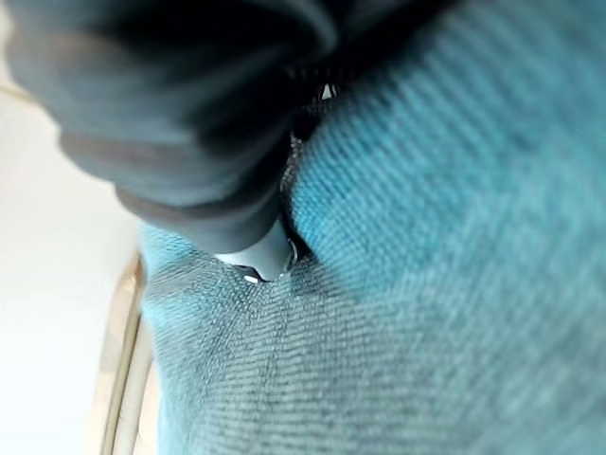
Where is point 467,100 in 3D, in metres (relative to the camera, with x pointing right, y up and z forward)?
(0.040, 0.031, 0.067)

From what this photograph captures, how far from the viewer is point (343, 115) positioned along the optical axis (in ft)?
0.30

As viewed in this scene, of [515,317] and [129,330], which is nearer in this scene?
[515,317]

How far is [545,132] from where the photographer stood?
6.1 centimetres

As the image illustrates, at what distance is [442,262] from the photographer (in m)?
0.08

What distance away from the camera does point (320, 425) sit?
98mm

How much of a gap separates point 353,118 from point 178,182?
0.192 ft

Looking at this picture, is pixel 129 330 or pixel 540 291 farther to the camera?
pixel 129 330

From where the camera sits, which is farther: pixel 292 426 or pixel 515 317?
pixel 292 426

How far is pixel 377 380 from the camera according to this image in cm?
9.0

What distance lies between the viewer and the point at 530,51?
0.199 feet

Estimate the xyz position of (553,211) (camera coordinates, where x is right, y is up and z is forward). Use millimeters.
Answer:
(55, 6, 62)

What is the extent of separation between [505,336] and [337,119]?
0.07 metres

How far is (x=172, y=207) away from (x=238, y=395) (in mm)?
74

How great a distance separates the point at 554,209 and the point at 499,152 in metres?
0.02

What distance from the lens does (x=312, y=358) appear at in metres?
0.11

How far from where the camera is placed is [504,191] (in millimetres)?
67
